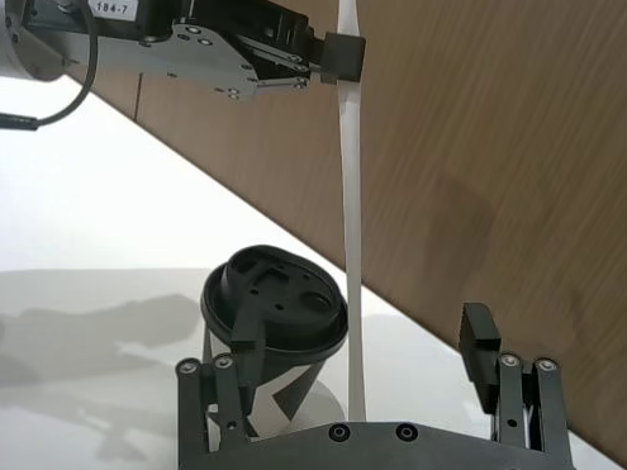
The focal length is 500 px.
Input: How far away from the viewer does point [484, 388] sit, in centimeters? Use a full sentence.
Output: The estimated depth of point [484, 388] from the camera is 15.1 cm.
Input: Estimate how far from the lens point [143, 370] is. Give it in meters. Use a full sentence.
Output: Looking through the camera, point [143, 370] is about 0.350 m away.
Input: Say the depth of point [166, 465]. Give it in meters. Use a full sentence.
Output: The camera sees point [166, 465] at a depth of 0.298 m.
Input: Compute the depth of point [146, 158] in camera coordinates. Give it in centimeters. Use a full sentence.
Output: Point [146, 158] is at a depth of 62.5 cm.
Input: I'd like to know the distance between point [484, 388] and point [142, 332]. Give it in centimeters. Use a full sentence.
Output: Going straight from point [484, 388] to point [142, 332] covers 29.3 cm.
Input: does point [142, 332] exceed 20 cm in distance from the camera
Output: Yes.
